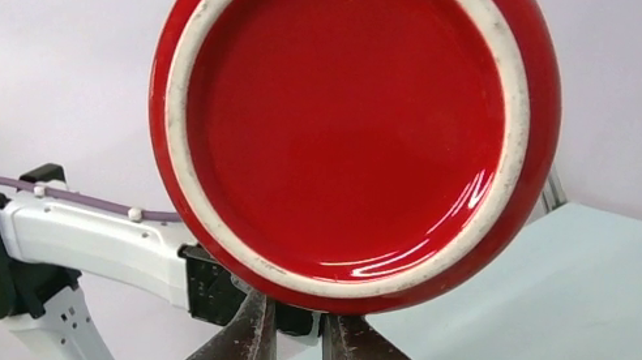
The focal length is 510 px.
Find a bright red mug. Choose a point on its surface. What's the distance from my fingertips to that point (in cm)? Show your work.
Where the fingertips would meet: at (303, 293), depth ≈ 14.9 cm
Bright red mug: at (355, 81), depth ≈ 9.9 cm
Forward = object depth - fingertip depth = 9.9 - 14.9 = -5.0 cm
Right of the fingertips ≈ 1.1 cm
Down from the fingertips ≈ -4.7 cm
Straight-line distance = √(forward² + right² + down²) = √((-5.0)² + 1.1² + (-4.7)²) = 6.9 cm
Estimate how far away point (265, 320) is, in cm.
10.9
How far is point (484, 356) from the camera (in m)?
0.66
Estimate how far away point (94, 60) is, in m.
0.73
